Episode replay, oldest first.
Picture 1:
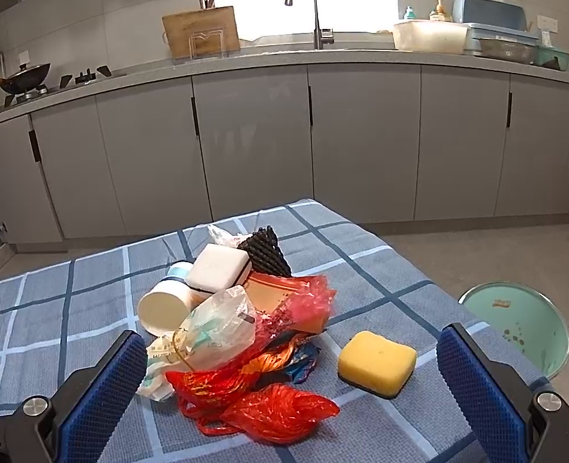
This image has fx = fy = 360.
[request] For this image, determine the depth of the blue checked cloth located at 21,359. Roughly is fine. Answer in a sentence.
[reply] From where the picture was taken, the blue checked cloth located at 21,359 is about 0.4 meters away.
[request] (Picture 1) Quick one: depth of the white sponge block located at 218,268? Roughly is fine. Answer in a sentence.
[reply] Seen from the camera, the white sponge block located at 218,268 lies at a depth of 0.4 meters.
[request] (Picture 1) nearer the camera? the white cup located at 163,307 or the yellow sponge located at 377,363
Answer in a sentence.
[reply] When the white cup located at 163,307 and the yellow sponge located at 377,363 are compared by distance to the camera, the closer is the yellow sponge.
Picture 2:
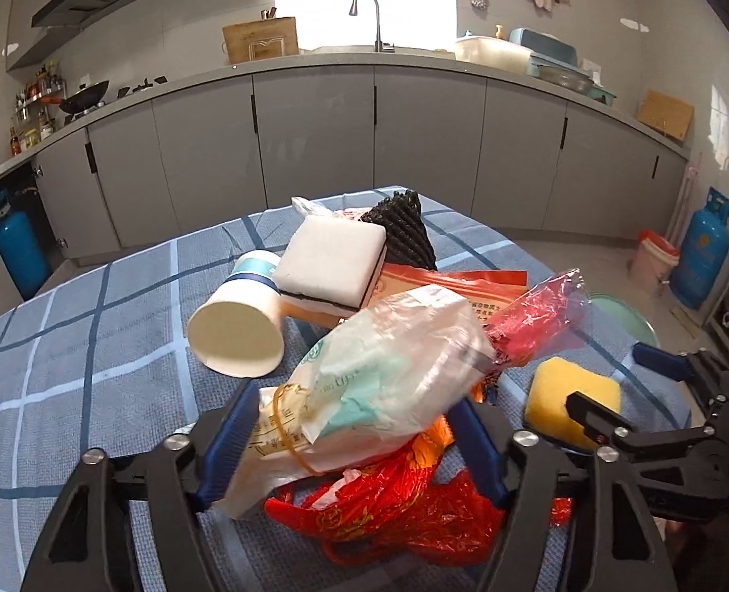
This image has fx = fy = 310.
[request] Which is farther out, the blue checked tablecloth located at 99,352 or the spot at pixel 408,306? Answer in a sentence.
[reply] Checking the blue checked tablecloth located at 99,352 against the spot at pixel 408,306, the farther from the camera turns out to be the blue checked tablecloth located at 99,352.
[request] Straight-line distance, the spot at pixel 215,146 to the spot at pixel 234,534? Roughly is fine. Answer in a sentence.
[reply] Taking depth into account, the spot at pixel 215,146 and the spot at pixel 234,534 are 1.2 meters apart.
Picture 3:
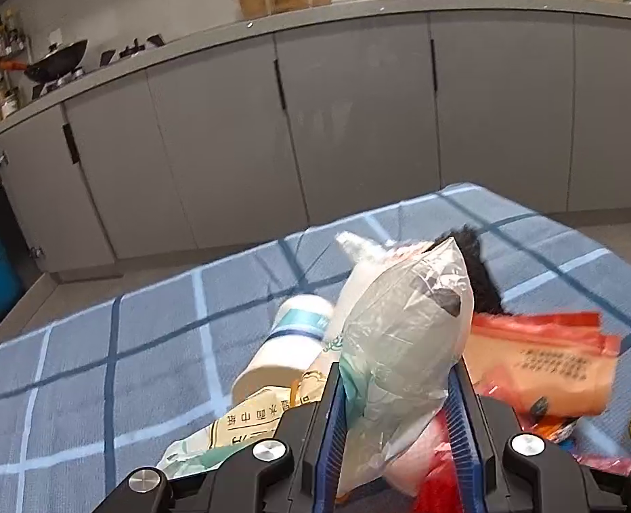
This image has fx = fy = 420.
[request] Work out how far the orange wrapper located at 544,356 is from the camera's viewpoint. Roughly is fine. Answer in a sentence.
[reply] In camera coordinates, the orange wrapper located at 544,356 has a depth of 0.2 meters.
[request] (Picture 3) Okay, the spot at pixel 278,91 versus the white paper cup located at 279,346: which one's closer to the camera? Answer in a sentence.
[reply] For the spot at pixel 278,91 versus the white paper cup located at 279,346, closer to the camera is the white paper cup located at 279,346.
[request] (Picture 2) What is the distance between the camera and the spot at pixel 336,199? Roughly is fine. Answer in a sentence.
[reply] Relative to the camera, the spot at pixel 336,199 sits at a depth of 0.4 meters.
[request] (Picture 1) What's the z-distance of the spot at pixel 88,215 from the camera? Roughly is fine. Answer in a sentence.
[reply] Looking through the camera, the spot at pixel 88,215 is about 1.5 meters away.
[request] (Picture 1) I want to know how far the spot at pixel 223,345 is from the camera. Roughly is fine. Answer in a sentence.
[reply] The depth at the spot at pixel 223,345 is 0.3 meters.
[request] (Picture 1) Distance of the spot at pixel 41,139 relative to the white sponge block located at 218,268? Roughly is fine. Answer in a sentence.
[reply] From the white sponge block located at 218,268 to the spot at pixel 41,139 it is 1.4 meters.
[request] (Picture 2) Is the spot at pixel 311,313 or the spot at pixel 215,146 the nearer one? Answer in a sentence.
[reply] Of the spot at pixel 311,313 and the spot at pixel 215,146, the one in front from the camera's view is the spot at pixel 311,313.
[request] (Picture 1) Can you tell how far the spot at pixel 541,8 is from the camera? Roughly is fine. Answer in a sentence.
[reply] Relative to the camera, the spot at pixel 541,8 sits at a depth of 1.4 meters.
